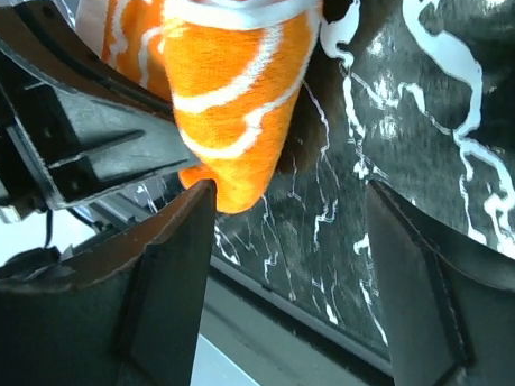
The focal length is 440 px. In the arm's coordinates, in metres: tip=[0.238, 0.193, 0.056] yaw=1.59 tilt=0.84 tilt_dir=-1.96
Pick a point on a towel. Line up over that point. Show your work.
Towel: at (214, 31)
Going straight down, the gripper lands at: (374, 134)
Offset right in the image ≈ -0.029 m
Offset up in the image ≈ 0.049 m
Image right, in the arm's axes = (cos(yaw), sin(yaw)) = (cos(1.59), sin(1.59)) = (-0.019, 1.000)
Image up, in the arm's axes = (-sin(yaw), cos(yaw)) = (-1.000, -0.019)
Move = offset right * image right + offset up * image up = -0.029 * (-0.019, 1.000) + 0.049 * (-1.000, -0.019) = (-0.048, -0.030) m
Goal = tip + move = (0.238, 0.193) + (-0.048, -0.030) = (0.190, 0.163) m
Distance to move = sqrt((-0.048)^2 + (-0.030)^2) = 0.057 m
Lined up before the move (within 0.02 m)? 0.057 >= 0.02, so no
